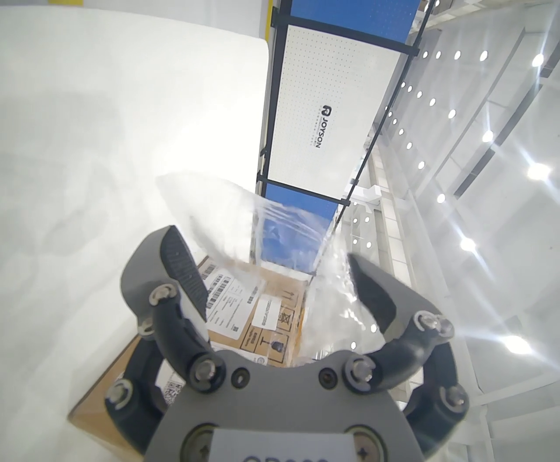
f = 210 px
<question>Work out whether the spot at (178, 347) or the spot at (303, 70) is the more distant one.</question>
<answer>the spot at (303, 70)</answer>
<question>What depth would a depth sensor at the camera report for the spot at (326, 141)?</question>
<answer>211.5 centimetres</answer>
<question>Measured from the camera, is the spot at (219, 271) farther than the spot at (117, 84)?</question>
<answer>yes</answer>
<question>The spot at (85, 144) is how far from the camera?</question>
<answer>11.2 centimetres</answer>
<question>Tell me the distance from the viewpoint to the spot at (262, 54).</question>
<answer>29.4 centimetres</answer>
<question>Find the distance between the spot at (85, 144) and the spot at (178, 347).</question>
<answer>12.6 centimetres</answer>
